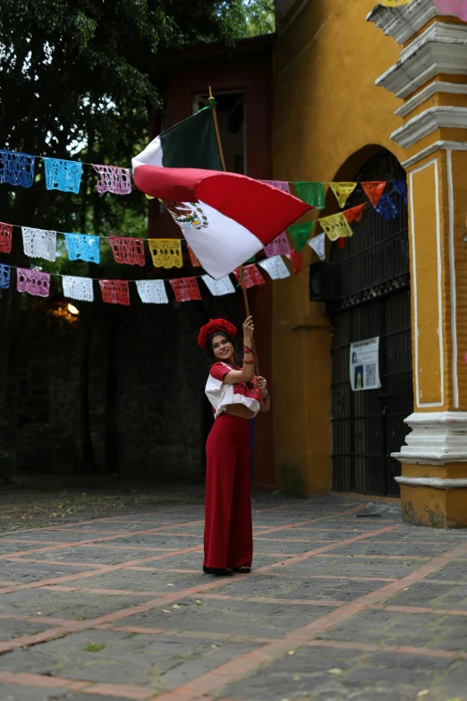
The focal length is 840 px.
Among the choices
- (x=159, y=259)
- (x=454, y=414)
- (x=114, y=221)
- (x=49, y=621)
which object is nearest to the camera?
(x=49, y=621)

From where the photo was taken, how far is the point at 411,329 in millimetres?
8086

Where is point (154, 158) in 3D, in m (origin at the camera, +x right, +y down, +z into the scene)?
(-0.58, -1.41, 6.18)

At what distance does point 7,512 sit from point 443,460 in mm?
5201

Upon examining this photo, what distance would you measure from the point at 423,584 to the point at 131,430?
1313 centimetres

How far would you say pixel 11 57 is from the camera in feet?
40.3

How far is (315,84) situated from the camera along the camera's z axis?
1152cm

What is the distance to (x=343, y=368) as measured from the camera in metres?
11.2

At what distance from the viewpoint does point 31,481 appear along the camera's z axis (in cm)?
1477

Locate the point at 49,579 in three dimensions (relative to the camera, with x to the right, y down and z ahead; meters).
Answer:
(-1.13, 1.41, 5.20)

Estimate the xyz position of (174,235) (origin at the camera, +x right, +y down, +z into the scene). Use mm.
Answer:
(-952, -1833, 13484)

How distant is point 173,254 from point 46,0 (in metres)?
3.64

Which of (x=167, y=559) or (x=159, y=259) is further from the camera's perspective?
(x=159, y=259)

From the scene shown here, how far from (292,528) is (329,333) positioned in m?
4.24

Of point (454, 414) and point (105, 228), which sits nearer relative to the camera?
point (454, 414)

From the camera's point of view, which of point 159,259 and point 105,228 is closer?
point 159,259

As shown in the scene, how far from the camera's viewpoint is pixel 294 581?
16.5 ft

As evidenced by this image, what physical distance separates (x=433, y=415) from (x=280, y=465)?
5.25 meters

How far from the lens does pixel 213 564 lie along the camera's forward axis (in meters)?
5.24

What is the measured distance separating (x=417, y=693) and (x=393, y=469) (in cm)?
693

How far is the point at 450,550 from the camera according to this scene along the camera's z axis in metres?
6.16

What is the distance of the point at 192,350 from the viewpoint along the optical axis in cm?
1620

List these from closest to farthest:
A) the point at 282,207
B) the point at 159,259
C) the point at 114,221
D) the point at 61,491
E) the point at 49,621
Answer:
the point at 49,621, the point at 282,207, the point at 159,259, the point at 61,491, the point at 114,221
